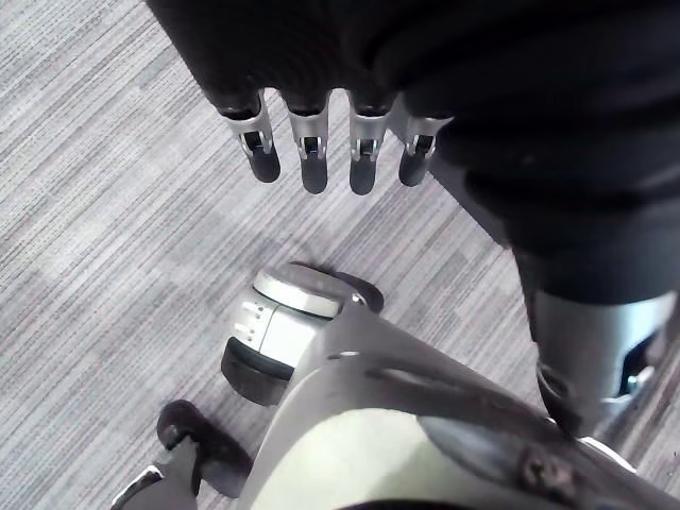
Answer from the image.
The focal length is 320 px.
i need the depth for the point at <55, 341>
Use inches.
20.4 inches
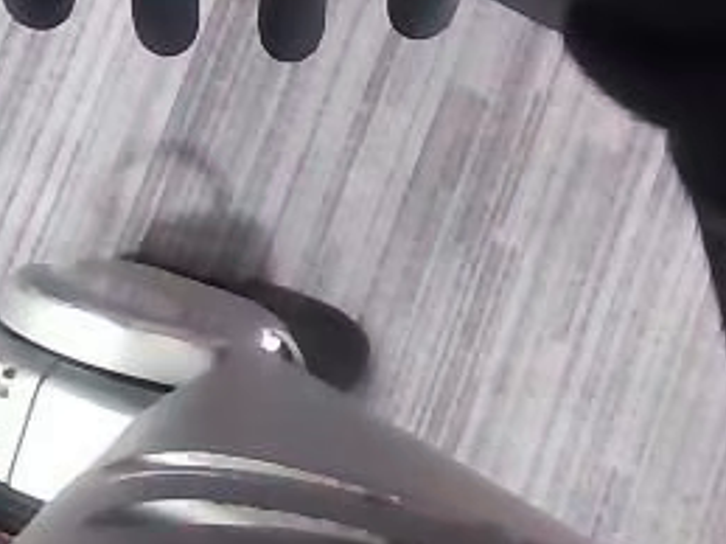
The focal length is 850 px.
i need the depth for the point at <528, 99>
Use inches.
25.6 inches
